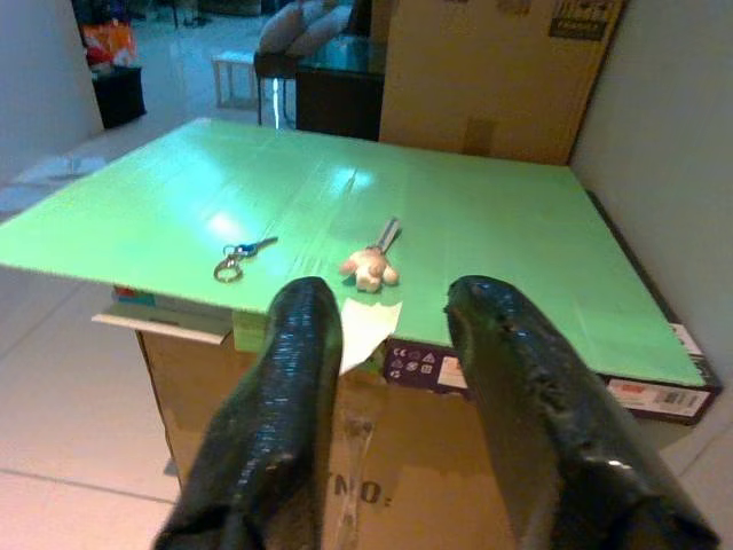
| farther target (point (450, 486), point (136, 292)) | Point (450, 486) |
| depth of point (120, 217) | 48.5 cm |
| farther item, point (38, 220) vs point (644, 363) | Point (38, 220) |
| point (718, 154) depth value | 42.2 cm |
